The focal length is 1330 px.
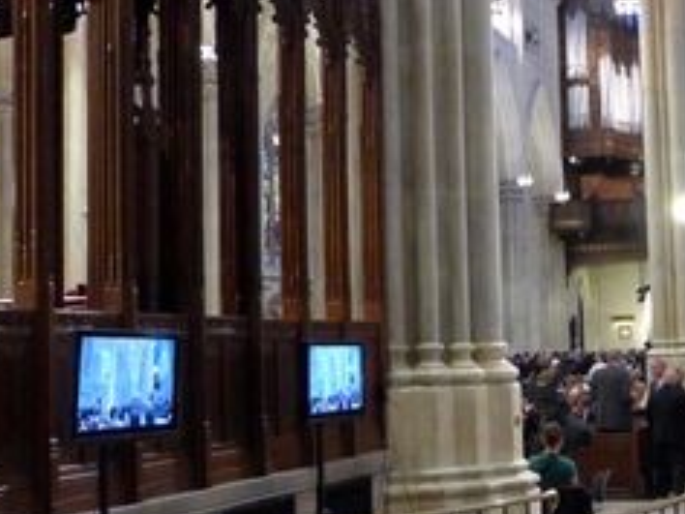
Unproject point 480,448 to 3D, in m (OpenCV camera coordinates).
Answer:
(1.00, 1.40, 9.68)

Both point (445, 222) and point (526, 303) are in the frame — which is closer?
point (445, 222)

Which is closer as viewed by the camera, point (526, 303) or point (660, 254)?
point (660, 254)

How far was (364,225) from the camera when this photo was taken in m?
9.89

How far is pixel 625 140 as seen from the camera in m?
37.6

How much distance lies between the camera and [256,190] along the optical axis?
867 cm

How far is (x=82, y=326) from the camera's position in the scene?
6881 millimetres

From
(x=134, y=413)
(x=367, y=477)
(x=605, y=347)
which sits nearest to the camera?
(x=134, y=413)

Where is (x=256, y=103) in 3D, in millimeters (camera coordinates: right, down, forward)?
(-538, -996, 8855)

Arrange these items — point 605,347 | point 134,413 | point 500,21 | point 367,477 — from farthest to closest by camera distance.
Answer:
point 605,347 > point 500,21 > point 367,477 > point 134,413

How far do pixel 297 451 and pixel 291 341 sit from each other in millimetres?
723

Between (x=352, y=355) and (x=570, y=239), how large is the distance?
30.1 meters

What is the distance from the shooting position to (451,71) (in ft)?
33.2

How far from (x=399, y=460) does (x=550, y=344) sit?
28.1m

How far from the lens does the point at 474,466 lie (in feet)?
31.6

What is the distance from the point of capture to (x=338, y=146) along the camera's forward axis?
9.69m

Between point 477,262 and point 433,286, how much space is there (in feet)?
1.49

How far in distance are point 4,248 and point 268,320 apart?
1688 cm

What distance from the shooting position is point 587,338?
40393mm

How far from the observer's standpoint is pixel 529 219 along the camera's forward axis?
3575cm

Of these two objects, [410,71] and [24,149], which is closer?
[24,149]

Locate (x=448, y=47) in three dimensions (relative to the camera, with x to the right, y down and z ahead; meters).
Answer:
(0.81, -1.58, 10.11)

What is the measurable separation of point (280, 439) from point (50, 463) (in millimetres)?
2449
